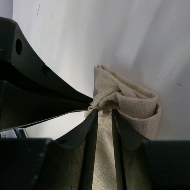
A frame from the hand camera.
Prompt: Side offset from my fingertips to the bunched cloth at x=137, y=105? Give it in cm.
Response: right by 2.7

